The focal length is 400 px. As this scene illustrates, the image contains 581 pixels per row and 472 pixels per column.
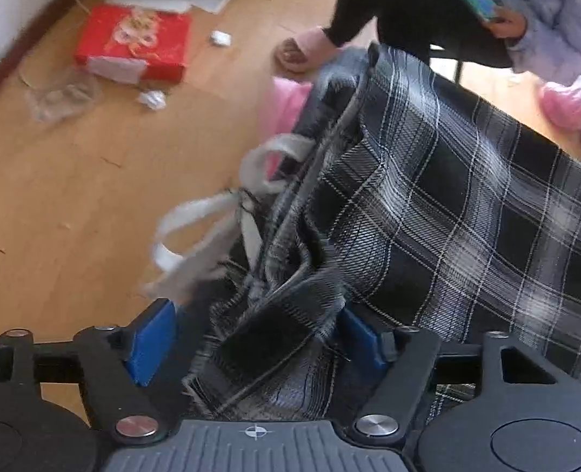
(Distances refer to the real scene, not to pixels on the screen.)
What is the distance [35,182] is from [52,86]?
0.721ft

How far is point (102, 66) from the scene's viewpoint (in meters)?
0.709

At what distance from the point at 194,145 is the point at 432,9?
50.4cm

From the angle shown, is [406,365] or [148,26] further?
[148,26]

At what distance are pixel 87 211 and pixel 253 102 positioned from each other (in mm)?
411

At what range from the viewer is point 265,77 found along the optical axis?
2.812 feet

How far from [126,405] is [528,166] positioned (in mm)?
208

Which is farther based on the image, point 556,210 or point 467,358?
point 556,210

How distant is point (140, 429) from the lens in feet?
0.198

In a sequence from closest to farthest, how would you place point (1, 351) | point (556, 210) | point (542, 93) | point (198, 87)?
point (1, 351) < point (556, 210) < point (198, 87) < point (542, 93)

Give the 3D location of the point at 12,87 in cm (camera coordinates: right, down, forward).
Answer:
(-58.0, -30.8, 66.2)

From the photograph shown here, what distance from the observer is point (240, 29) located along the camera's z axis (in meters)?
0.876

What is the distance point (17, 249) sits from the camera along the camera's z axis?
60.0 centimetres

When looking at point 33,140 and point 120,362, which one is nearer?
point 120,362

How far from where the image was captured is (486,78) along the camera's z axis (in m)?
1.242

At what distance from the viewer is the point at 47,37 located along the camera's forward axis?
713mm

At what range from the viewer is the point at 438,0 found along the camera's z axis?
21.16 inches

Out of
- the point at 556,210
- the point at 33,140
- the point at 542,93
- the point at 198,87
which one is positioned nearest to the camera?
the point at 556,210

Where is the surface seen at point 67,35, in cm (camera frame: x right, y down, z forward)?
(-49.5, -45.0, 73.0)

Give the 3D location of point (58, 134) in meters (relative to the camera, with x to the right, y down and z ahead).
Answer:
(-0.448, -0.195, 0.676)

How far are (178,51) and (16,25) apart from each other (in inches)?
14.44

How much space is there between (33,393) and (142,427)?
2.4 centimetres

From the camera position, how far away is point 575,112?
1.234 metres
